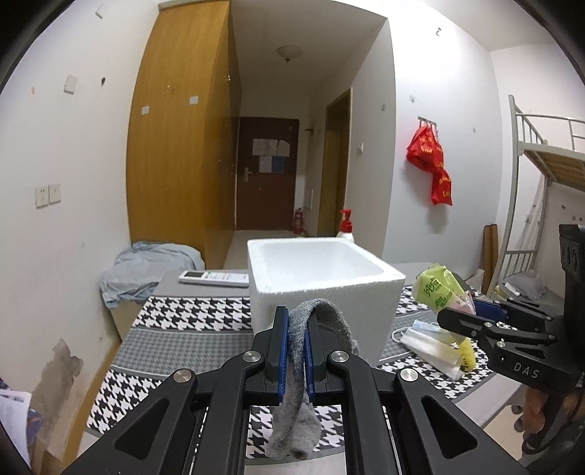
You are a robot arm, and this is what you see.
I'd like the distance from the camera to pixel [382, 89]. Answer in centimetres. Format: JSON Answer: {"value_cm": 133.1}
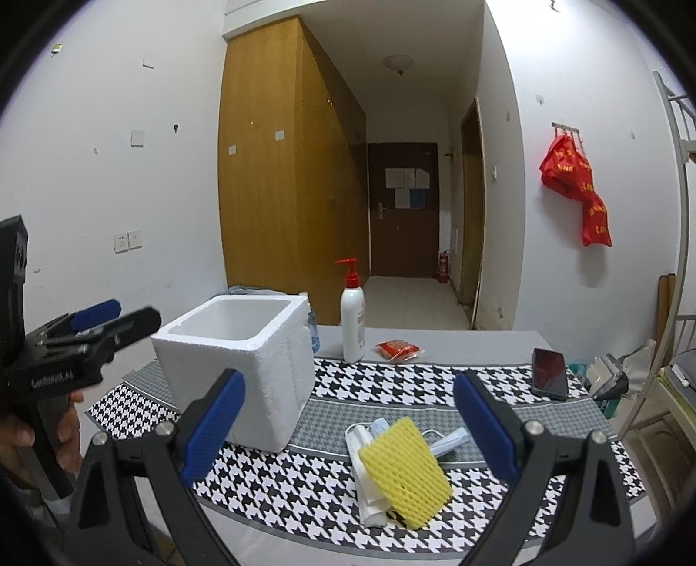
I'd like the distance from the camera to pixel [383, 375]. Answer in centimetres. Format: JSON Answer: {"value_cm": 47.2}
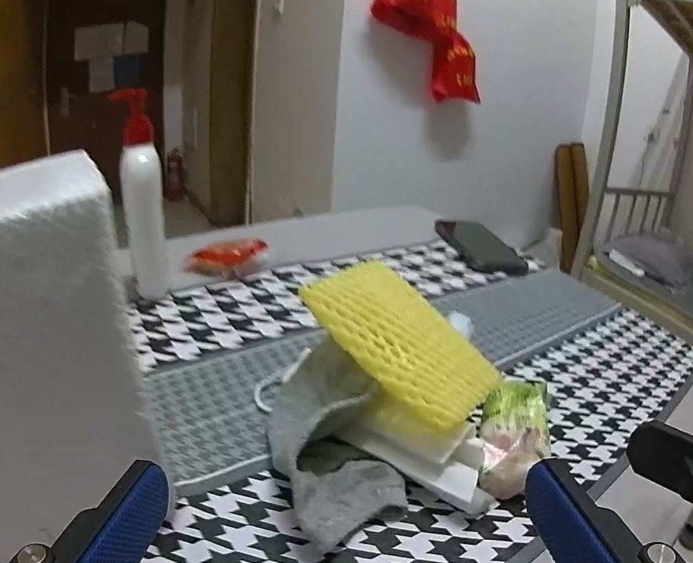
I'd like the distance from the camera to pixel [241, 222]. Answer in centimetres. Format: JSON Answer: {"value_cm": 291.1}
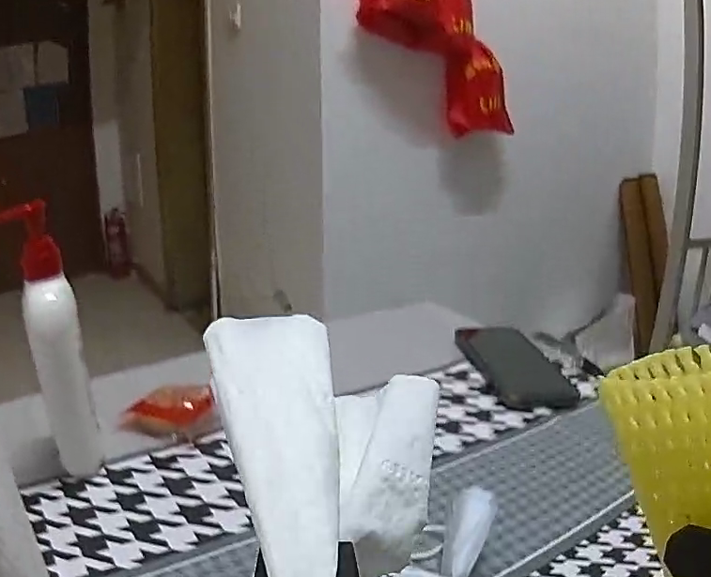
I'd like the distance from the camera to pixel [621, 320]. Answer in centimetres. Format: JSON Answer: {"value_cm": 211.5}
